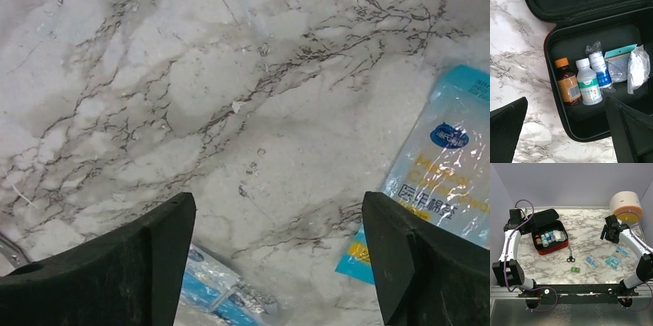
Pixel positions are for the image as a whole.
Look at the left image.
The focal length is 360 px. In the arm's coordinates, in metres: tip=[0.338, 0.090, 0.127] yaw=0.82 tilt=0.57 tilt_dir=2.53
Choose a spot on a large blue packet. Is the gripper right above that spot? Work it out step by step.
Large blue packet: pixel (476, 163)
Going straight down, the gripper lands at: (295, 131)
Offset right in the picture ~ 0.126 m
Offset up in the picture ~ -0.019 m
Picture right, in the arm's axes = (cos(yaw), sin(yaw)) = (cos(0.82), sin(0.82)) = (0.682, 0.731)
Picture up, in the arm's axes = (-sin(yaw), cos(yaw)) = (-0.731, 0.682)
Move = offset right * picture right + offset up * picture up = 0.126 * (0.682, 0.731) + (-0.019) * (-0.731, 0.682) = (0.100, 0.079) m
Goal = tip + move = (0.338, 0.090) + (0.100, 0.079) = (0.438, 0.169) m
Distance to move = sqrt(0.100**2 + 0.079**2) = 0.127 m
Lined up (within 0.02 m)? 0.127 >= 0.02, so no
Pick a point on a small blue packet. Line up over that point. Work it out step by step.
Small blue packet: pixel (225, 295)
Going straight down, the gripper lands at: (295, 131)
Offset right in the picture ~ -0.059 m
Offset up in the picture ~ -0.139 m
Picture right, in the arm's axes = (cos(yaw), sin(yaw)) = (cos(0.82), sin(0.82)) = (0.682, 0.731)
Picture up, in the arm's axes = (-sin(yaw), cos(yaw)) = (-0.731, 0.682)
Move = offset right * picture right + offset up * picture up = -0.059 * (0.682, 0.731) + (-0.139) * (-0.731, 0.682) = (0.061, -0.138) m
Goal = tip + move = (0.338, 0.090) + (0.061, -0.138) = (0.399, -0.048) m
Distance to move = sqrt(0.061**2 + (-0.138)**2) = 0.151 m
Lined up already (within 0.02 m)? 0.151 >= 0.02, so no
